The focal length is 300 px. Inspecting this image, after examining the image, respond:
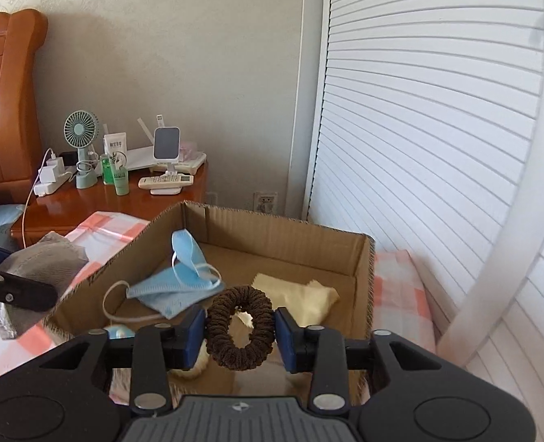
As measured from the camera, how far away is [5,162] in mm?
615

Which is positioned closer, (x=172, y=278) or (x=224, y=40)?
(x=172, y=278)

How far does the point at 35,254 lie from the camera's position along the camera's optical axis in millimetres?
150

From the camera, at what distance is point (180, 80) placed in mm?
825

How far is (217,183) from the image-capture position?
1027 millimetres

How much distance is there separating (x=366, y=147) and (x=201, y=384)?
0.55m

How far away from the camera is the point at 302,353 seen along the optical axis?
9.0 cm

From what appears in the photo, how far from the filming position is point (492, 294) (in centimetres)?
23.5

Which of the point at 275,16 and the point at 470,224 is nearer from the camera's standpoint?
the point at 470,224

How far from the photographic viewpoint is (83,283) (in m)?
0.24

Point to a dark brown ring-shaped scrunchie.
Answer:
(240, 337)

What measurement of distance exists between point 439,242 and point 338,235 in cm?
15.7

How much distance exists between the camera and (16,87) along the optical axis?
55.5 centimetres

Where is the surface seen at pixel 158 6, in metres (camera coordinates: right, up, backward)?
(-0.315, 0.652, -0.691)

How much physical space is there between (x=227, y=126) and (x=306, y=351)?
0.92 m

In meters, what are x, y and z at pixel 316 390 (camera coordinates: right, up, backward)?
(0.011, -0.038, -0.060)

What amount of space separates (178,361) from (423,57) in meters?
0.50

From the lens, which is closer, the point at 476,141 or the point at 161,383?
the point at 161,383
